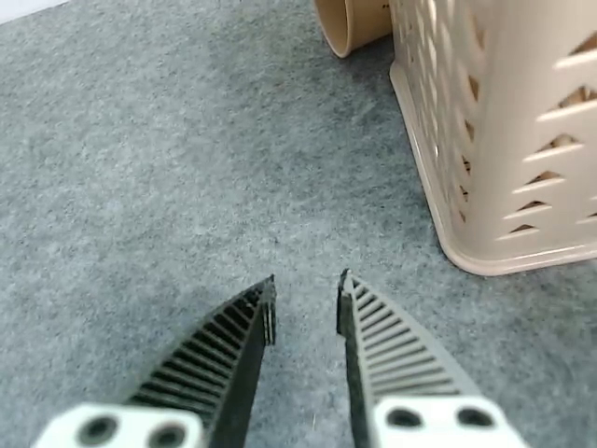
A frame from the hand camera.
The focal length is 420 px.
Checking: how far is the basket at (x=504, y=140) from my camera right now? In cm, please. Looks like 10.5 centimeters.
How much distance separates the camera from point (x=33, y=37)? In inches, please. The depth is 15.2 inches.
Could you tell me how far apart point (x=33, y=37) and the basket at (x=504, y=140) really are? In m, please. I get 0.432 meters.
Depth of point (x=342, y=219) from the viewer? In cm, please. Roughly 20.4 centimeters.
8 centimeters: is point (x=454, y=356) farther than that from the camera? yes
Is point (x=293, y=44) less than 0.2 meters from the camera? no
